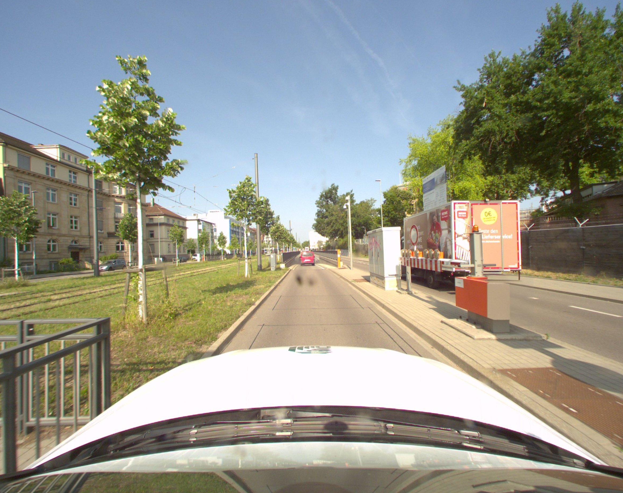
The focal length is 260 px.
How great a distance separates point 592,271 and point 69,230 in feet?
189

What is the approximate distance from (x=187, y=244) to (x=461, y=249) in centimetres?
7305

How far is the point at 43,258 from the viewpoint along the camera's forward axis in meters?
35.9

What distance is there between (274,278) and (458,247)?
9150mm

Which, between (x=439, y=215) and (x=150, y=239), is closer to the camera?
(x=439, y=215)

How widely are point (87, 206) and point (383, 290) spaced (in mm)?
54204

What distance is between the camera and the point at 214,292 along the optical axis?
9.17 m

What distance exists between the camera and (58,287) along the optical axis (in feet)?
47.1

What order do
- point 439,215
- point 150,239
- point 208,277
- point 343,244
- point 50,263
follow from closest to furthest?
1. point 439,215
2. point 208,277
3. point 50,263
4. point 343,244
5. point 150,239

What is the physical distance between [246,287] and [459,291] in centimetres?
789

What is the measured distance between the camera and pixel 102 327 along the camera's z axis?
2114mm

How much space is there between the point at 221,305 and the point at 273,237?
28.0m

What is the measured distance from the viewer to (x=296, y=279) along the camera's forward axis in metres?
14.4

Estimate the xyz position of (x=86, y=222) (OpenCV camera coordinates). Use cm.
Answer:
(-3841, -398, 4344)

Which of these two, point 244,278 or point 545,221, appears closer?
point 244,278

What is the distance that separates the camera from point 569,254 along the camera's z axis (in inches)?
463

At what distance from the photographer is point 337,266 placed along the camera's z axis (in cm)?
2461

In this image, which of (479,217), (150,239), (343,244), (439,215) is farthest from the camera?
(150,239)

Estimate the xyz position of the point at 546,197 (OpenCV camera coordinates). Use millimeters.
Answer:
(52917, -10852, 59711)

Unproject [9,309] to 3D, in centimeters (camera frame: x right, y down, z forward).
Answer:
(-1034, 213, 864)

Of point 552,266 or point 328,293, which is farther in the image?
point 552,266

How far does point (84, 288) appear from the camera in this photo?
14.1 meters

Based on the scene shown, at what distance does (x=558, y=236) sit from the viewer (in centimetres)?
1217
